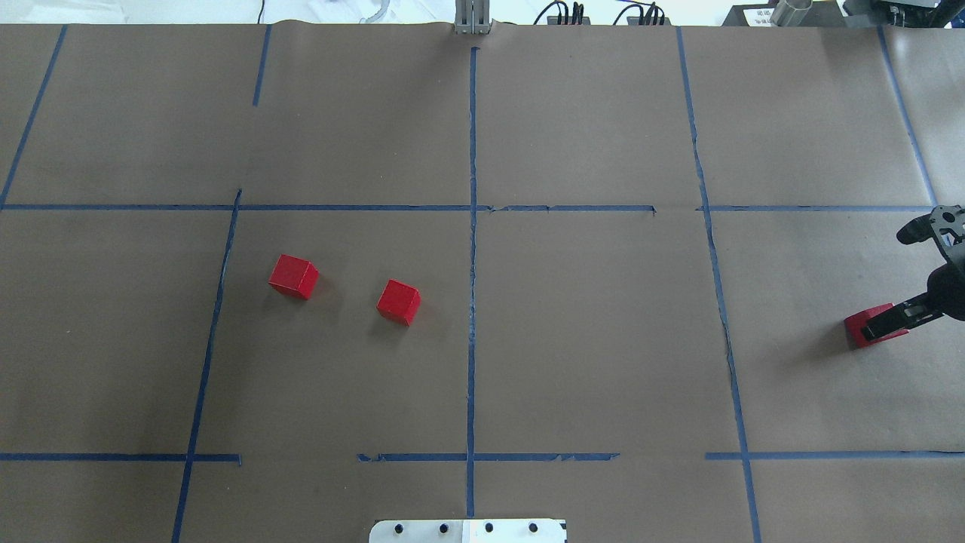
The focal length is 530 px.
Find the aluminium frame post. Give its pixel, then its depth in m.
(472, 16), 0.993 m
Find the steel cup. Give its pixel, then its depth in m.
(786, 13), 1.075 m
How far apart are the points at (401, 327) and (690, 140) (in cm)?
60.7
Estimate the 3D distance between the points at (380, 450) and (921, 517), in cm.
76.4
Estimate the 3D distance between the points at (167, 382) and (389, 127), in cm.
54.7
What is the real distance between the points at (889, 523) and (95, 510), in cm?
110.1
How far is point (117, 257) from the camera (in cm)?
85.8
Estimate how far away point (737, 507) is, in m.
0.735
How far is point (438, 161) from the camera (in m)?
0.931
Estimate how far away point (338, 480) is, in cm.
73.9
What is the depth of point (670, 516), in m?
0.733
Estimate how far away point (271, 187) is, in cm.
90.3
